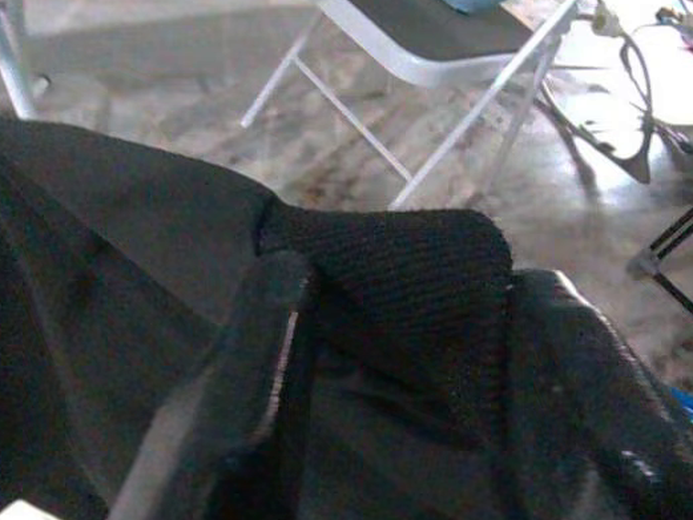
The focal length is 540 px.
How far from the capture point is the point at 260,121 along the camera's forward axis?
1.188m

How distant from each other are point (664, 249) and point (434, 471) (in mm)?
1234

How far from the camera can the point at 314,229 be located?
9.7 cm

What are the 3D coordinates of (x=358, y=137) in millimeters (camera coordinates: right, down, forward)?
(28, -281, 1238)

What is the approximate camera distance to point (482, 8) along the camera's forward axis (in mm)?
911

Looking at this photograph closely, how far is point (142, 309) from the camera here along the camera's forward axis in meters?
0.145

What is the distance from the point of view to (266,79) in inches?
50.75

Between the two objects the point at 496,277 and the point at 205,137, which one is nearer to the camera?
the point at 496,277

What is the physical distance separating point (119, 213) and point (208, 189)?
0.022m

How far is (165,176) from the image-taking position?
0.394 feet

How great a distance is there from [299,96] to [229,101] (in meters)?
0.170

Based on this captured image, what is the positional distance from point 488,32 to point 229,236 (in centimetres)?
90.6

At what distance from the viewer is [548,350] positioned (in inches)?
2.69

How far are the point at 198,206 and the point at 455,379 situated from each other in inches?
2.47

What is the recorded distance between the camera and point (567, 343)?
67 millimetres

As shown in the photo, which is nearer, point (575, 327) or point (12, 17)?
point (575, 327)

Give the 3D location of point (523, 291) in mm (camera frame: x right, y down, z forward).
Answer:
(27, 5, 81)

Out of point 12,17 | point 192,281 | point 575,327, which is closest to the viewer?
point 575,327

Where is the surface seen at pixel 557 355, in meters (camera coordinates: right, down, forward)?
(0.026, 0.012, 0.066)

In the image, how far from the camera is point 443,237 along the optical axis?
87 millimetres

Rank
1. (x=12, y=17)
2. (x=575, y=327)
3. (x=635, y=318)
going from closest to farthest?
(x=575, y=327), (x=12, y=17), (x=635, y=318)

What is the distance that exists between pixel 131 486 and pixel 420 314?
46mm
